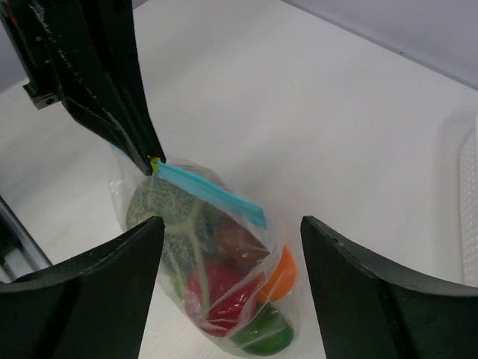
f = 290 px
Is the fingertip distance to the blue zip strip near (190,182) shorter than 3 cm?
No.

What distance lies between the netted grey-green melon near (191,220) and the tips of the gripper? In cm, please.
10.5

